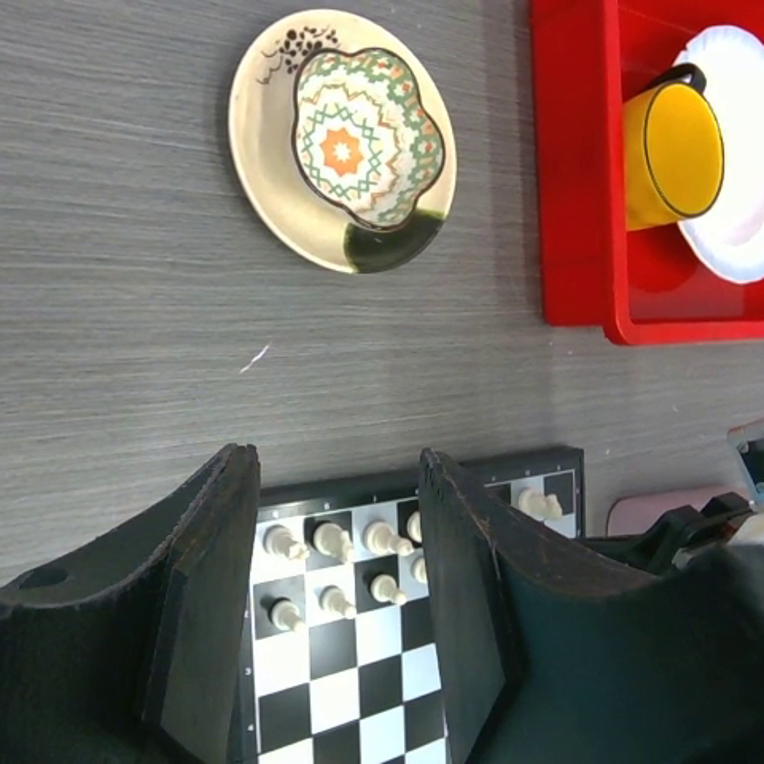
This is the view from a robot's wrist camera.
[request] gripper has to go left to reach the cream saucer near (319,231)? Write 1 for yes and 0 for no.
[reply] 1
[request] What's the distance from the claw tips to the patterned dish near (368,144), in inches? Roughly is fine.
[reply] 11 inches in a straight line.
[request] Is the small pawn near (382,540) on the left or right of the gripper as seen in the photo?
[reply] Should be right.
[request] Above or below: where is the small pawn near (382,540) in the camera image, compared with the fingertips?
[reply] The small pawn near (382,540) appears below the fingertips in the camera image.
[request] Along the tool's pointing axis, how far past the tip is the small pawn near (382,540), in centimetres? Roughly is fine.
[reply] Looks like 9 centimetres.
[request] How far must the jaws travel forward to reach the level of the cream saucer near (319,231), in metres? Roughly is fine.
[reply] Close to 0.22 metres.
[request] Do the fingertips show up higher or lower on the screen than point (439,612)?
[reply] The fingertips are higher in the image.
